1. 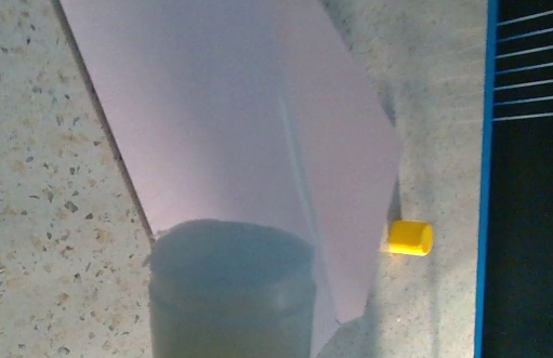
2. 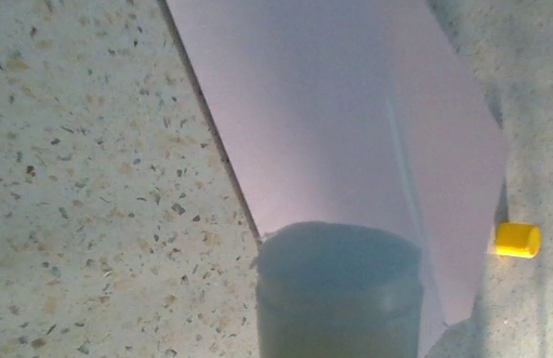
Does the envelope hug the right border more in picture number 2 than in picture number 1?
Yes.

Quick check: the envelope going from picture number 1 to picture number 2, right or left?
Right.

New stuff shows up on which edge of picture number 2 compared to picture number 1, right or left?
Left.

